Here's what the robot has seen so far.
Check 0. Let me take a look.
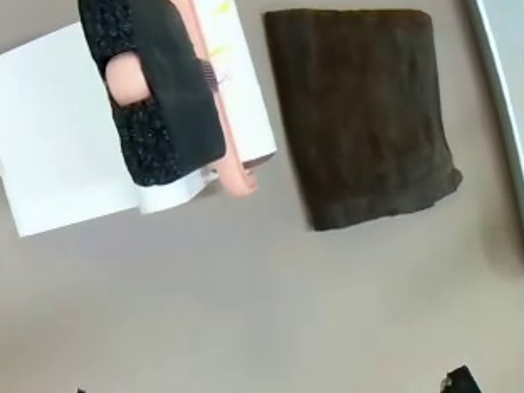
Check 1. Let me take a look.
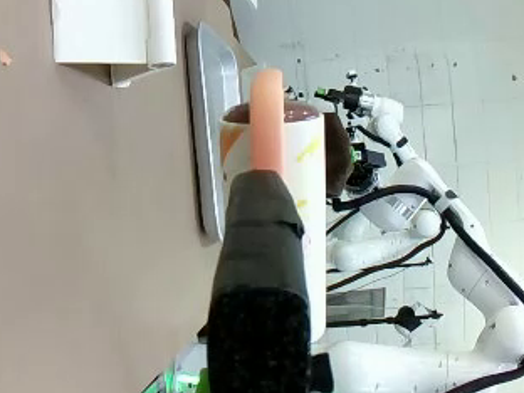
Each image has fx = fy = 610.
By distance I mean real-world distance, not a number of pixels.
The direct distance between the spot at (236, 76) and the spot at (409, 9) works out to 3248 mm.
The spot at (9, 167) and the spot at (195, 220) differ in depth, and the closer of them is the spot at (9, 167).
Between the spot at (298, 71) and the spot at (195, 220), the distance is 3490 mm.
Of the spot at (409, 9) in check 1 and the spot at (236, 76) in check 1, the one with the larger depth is the spot at (409, 9) in check 1.
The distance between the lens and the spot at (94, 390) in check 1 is 517 mm.
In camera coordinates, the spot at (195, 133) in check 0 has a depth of 249 mm.
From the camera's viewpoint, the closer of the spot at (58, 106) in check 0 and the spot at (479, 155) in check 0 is the spot at (58, 106) in check 0.
